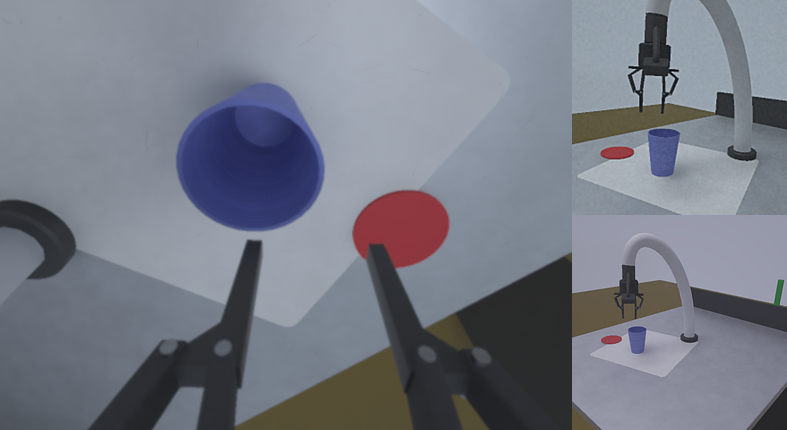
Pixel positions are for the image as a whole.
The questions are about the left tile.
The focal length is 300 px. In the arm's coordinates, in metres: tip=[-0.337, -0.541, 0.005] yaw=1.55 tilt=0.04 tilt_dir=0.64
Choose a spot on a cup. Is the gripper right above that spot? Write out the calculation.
Cup: pixel (251, 161)
Going straight down, the gripper lands at: (308, 182)
Gap right in the picture ~ -0.042 m
Gap up in the picture ~ -0.013 m, ignoring height (the point only appears above the landing spot because of the viewpoint)
Picture right, in the arm's axes = (cos(yaw), sin(yaw)) = (cos(1.55), sin(1.55)) = (0.021, 1.000)
Picture up, in the arm's axes = (-sin(yaw), cos(yaw)) = (-1.000, 0.021)
Move = gap right * picture right + gap up * picture up = -0.042 * (0.021, 1.000) + (-0.013) * (-1.000, 0.021) = (0.012, -0.042) m
Target = tip + move = (-0.337, -0.541) + (0.012, -0.042) = (-0.325, -0.583) m
Distance to move = sqrt(0.012**2 + (-0.042)**2) = 0.044 m
Lined up (within 0.02 m)? 0.044 >= 0.02, so no
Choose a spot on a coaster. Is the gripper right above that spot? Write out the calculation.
Coaster: pixel (403, 226)
Going straight down, the gripper lands at: (308, 182)
Gap right in the picture ~ 0.106 m
Gap up in the picture ~ -0.095 m
Picture right, in the arm's axes = (cos(yaw), sin(yaw)) = (cos(1.55), sin(1.55)) = (0.021, 1.000)
Picture up, in the arm's axes = (-sin(yaw), cos(yaw)) = (-1.000, 0.021)
Move = gap right * picture right + gap up * picture up = 0.106 * (0.021, 1.000) + (-0.095) * (-1.000, 0.021) = (0.097, 0.104) m
Target = tip + move = (-0.337, -0.541) + (0.097, 0.104) = (-0.240, -0.437) m
Distance to move = sqrt(0.097**2 + 0.104**2) = 0.142 m
Lined up (within 0.02 m)? 0.142 >= 0.02, so no
